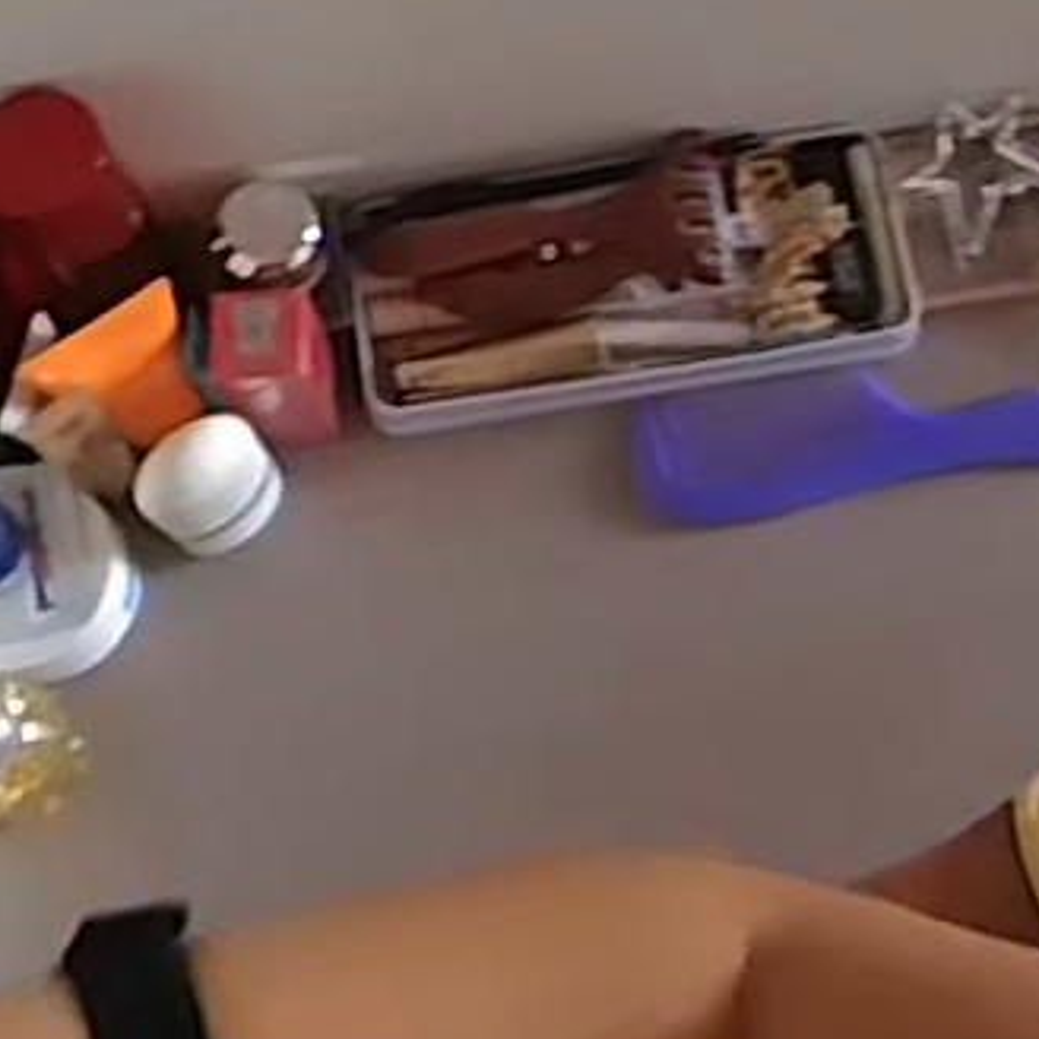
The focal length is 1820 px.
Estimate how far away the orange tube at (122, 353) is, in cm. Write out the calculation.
Edge pixels: (17, 392), (176, 296)
True size ~ 7.0 cm
Apparent size = sqrt((176 - 17)**2 + (392 - 296)**2) = 186 px
Depth = focal length * true size / apparent size = 1820 * 7.0 / 186 = 68.5 cm
